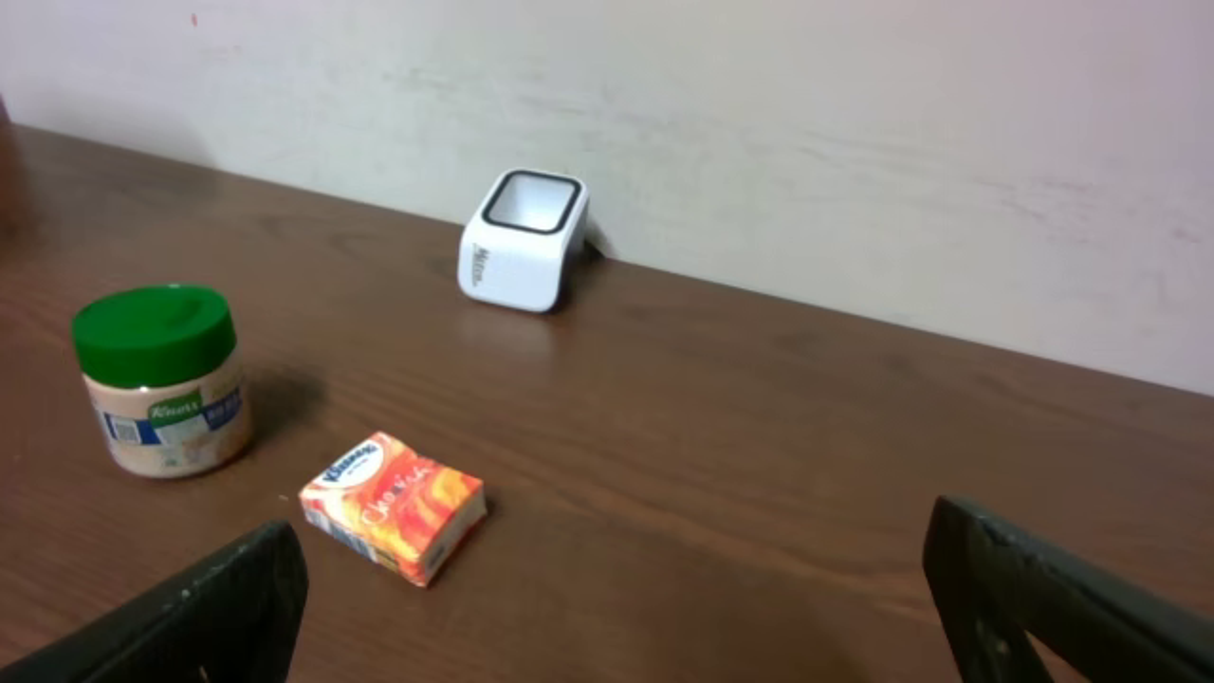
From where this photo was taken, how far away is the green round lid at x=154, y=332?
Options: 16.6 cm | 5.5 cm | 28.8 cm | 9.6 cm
28.8 cm
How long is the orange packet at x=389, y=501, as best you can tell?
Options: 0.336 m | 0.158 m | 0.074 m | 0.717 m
0.074 m
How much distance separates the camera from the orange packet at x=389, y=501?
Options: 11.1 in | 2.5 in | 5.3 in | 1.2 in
11.1 in
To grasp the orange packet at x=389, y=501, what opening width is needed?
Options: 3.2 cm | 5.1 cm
5.1 cm
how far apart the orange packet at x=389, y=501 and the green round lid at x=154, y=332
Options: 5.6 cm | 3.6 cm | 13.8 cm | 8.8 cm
13.8 cm
